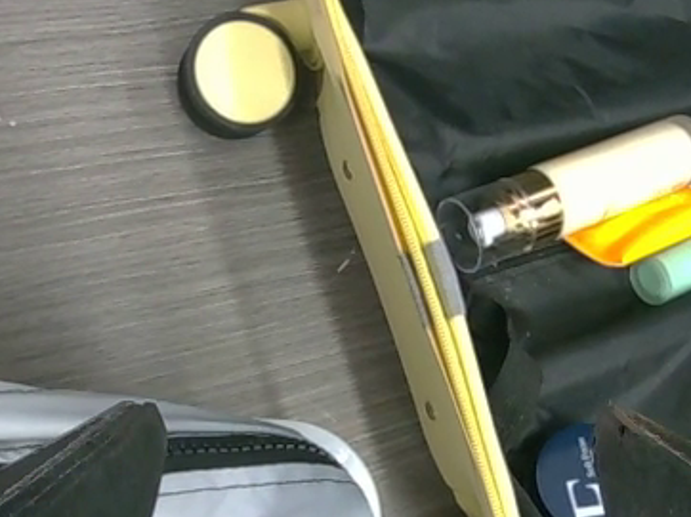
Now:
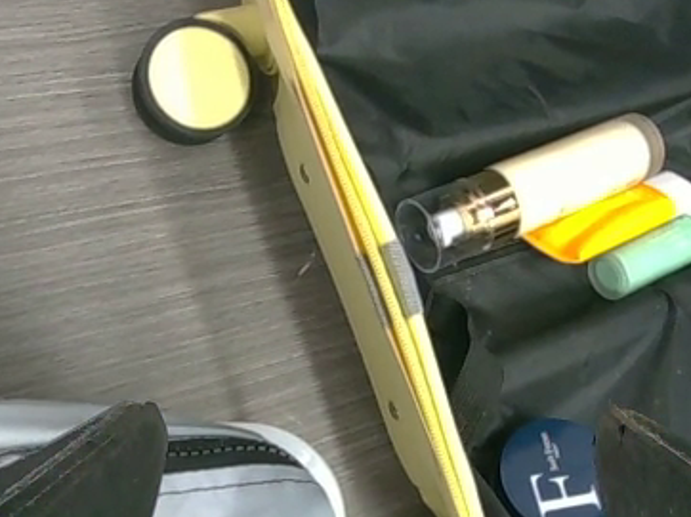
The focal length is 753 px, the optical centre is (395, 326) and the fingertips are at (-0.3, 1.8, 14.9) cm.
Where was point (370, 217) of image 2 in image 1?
[414, 215]
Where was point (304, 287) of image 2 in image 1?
[343, 283]
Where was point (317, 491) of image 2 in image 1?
[356, 491]
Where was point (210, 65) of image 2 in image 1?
[255, 60]
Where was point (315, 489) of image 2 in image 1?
[354, 489]
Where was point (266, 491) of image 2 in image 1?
[304, 490]
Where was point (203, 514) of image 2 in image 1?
[240, 511]
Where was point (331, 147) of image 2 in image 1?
[376, 144]
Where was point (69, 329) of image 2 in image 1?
[110, 319]
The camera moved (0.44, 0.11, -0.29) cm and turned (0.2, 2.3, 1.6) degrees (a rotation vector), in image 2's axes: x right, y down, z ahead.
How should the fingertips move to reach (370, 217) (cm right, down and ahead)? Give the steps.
Same point in image 1: (414, 215)
Lens distortion: small, but the parallax is too slight for a reliable depth
Estimated depth: about 29.9 cm
Right of the camera = (x - centre x) * depth / focal length = (370 - 395) * 29.9 / 753 = -1.0 cm
Down from the camera = (y - centre y) * depth / focal length = (217 - 326) * 29.9 / 753 = -4.3 cm
Offset = (right, down, depth) - fingertips = (-1.0, -4.3, 29.9) - (-0.3, 1.8, 14.9) = (-0.7, -6.1, 15.0) cm
Would the fingertips close on that exact spot? no
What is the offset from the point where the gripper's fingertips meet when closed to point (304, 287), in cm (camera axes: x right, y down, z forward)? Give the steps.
Same point in image 1: (343, 283)
Lens distortion: small
With the camera's turn undone = (343, 283) rotated by (-0.2, -2.3, -1.6) degrees = (311, 287)
Parallax in x = 311 - 304 = 7 px, too small to triangulate
Estimated depth: about 40.2 cm
Right of the camera = (x - centre x) * depth / focal length = (304 - 395) * 40.2 / 753 = -4.9 cm
Down from the camera = (y - centre y) * depth / focal length = (287 - 326) * 40.2 / 753 = -2.1 cm
Offset = (right, down, depth) - fingertips = (-4.9, -2.1, 40.2) - (-0.3, 1.8, 14.9) = (-4.6, -3.9, 25.3) cm
Would the fingertips close on that exact spot? no
